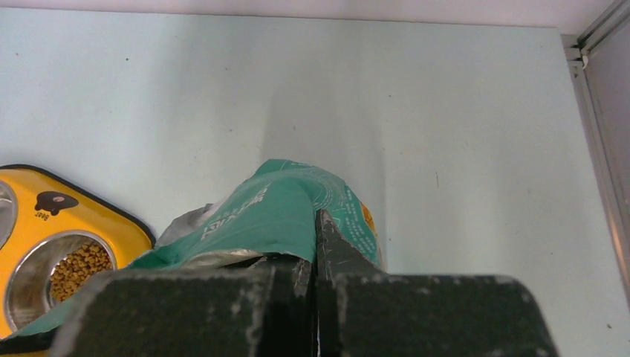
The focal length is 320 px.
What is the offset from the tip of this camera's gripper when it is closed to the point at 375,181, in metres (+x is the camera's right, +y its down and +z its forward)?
(0.090, -0.015, 0.347)

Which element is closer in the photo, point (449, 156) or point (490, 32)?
point (449, 156)

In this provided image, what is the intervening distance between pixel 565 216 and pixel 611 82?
0.279m

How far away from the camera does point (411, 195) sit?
488mm

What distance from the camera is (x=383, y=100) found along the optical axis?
21.47 inches

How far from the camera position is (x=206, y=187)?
49.6 centimetres

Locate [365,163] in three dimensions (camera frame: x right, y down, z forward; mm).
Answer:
(76, -25, 506)

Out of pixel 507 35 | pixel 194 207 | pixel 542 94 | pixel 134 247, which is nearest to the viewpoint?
pixel 134 247

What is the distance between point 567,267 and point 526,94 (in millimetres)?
289

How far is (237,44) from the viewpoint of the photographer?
0.589 metres

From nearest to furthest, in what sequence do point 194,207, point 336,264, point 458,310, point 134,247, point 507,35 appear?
point 458,310 → point 336,264 → point 134,247 → point 194,207 → point 507,35

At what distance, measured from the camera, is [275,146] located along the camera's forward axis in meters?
0.518

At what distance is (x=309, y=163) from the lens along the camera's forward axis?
508 mm

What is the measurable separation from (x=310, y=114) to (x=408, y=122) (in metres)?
0.164

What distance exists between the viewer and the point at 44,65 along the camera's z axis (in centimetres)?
57.9

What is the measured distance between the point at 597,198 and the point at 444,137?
245 mm

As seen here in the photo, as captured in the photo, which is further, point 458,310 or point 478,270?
point 478,270

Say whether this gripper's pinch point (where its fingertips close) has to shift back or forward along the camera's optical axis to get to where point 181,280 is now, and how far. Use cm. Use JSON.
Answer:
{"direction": "back", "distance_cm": 11.5}

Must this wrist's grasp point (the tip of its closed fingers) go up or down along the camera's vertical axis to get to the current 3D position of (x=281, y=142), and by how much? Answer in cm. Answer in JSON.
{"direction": "up", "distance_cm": 7.8}

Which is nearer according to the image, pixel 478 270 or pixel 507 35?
pixel 478 270

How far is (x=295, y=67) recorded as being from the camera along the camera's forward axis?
1.872 ft

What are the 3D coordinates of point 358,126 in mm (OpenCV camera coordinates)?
(67, -89, 529)

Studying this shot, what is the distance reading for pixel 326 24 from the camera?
603 mm

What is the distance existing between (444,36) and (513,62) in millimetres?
131

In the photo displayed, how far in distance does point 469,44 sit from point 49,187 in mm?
735

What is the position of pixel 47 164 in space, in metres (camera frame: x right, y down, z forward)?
(-0.438, -0.024, 0.513)

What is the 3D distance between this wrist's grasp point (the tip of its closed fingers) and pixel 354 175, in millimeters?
356
